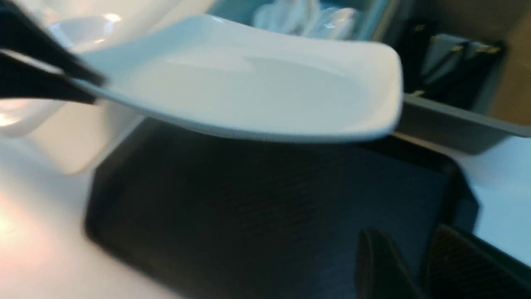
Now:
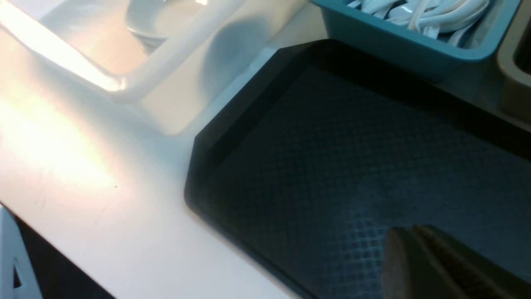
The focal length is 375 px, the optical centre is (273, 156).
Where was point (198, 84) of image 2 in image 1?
[91, 121]
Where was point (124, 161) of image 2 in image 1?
[20, 204]
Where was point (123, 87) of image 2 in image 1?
[7, 121]
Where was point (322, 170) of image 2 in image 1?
[219, 187]
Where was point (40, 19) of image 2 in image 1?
out of view
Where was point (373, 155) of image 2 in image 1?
[263, 169]
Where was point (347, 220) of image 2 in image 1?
[243, 228]
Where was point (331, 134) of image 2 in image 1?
[225, 155]
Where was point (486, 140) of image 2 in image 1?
[355, 146]
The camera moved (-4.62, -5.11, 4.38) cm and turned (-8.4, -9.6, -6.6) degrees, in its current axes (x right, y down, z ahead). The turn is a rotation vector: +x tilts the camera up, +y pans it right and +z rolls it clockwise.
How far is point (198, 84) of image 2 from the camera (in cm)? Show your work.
Same point in image 1: (91, 121)
Lens distortion: small
With the camera's turn undone = (91, 121) rotated by (8.4, 9.6, 6.6) degrees = (168, 52)
Shift in y = 52 - 84 = -32 px
Pixels from centre = 52 - 156 = -104 px
Depth = (focal length * move down - pixels from centre * move ahead) / shift = (375 * (-5.11) - (-104) * 4.38) / (-32) = (-1916.25 - (-455.52)) / (-32) = -1460.73 / (-32) = 45.6 cm
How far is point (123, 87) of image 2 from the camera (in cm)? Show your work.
Same point in image 1: (7, 121)
Lens distortion: small
With the camera's turn undone = (7, 121) rotated by (8.4, 9.6, 6.6) degrees = (94, 45)
Shift in y = 45 - 87 = -42 px
Pixels from centre = 45 - 156 = -111 px
Depth = (focal length * move down - pixels from centre * move ahead) / shift = (375 * (-5.11) - (-111) * 4.38) / (-42) = (-1916.25 - (-486.18)) / (-42) = -1430.07 / (-42) = 34.0 cm
